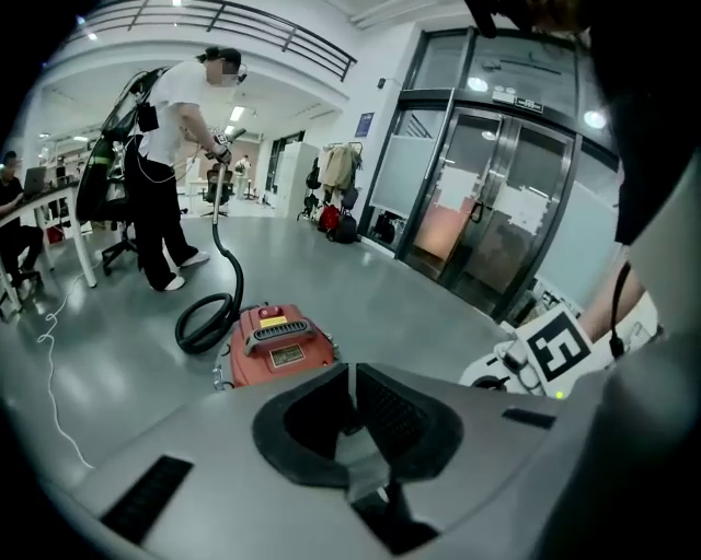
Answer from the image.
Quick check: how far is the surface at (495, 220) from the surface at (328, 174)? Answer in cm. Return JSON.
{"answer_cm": 237.3}
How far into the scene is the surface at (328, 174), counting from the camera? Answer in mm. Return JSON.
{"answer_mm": 2273}
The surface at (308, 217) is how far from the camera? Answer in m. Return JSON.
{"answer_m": 3.316}
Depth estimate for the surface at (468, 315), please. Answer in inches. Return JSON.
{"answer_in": 64.1}
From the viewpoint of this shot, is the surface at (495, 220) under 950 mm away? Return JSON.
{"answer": false}
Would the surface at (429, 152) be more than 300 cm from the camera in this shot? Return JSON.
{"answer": false}
